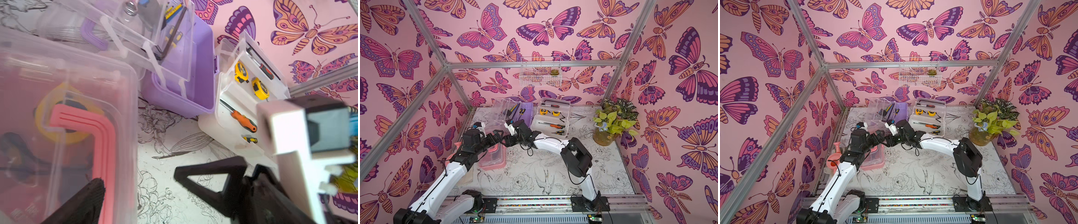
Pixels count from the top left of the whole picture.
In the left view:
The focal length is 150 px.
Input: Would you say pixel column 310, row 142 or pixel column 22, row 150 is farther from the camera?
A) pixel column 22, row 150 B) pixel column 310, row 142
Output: A)
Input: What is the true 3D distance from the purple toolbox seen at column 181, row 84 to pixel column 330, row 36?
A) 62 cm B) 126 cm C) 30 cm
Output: A)
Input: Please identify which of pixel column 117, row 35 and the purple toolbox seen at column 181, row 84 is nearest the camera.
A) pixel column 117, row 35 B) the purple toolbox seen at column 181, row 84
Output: A)
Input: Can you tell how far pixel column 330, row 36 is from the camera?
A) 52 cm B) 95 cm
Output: A)
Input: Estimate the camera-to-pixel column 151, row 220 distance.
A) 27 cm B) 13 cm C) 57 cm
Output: A)
